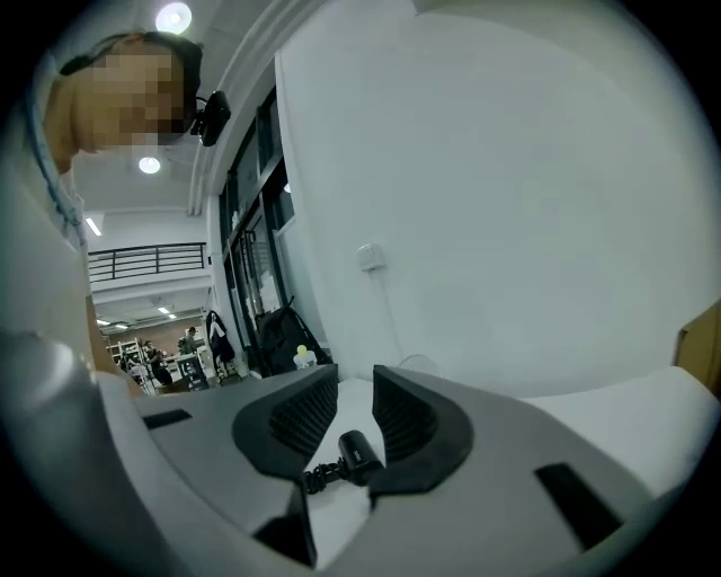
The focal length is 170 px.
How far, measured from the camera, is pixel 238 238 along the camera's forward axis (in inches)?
98.12

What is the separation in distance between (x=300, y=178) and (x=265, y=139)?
2.231 m

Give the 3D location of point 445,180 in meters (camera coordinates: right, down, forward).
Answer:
(0.267, -0.309, 0.433)

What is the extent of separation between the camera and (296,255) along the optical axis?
1.560 m

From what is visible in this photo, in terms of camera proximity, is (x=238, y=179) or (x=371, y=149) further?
(x=238, y=179)

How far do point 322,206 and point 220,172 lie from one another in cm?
444.1

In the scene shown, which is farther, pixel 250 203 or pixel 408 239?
pixel 250 203

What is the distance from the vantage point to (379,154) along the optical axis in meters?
0.552

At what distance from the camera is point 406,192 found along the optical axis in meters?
0.517

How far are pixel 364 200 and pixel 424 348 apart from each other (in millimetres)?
591

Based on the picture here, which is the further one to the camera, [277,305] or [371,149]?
[277,305]

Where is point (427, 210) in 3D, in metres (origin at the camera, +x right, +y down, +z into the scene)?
(0.221, -0.229, 0.484)

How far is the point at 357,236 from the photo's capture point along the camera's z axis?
0.665 meters

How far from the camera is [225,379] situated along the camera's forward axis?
2913mm

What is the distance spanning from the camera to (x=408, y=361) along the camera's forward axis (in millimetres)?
431

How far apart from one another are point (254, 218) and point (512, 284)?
2.659 metres

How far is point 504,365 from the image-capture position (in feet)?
1.237

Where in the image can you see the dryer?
[358, 454]
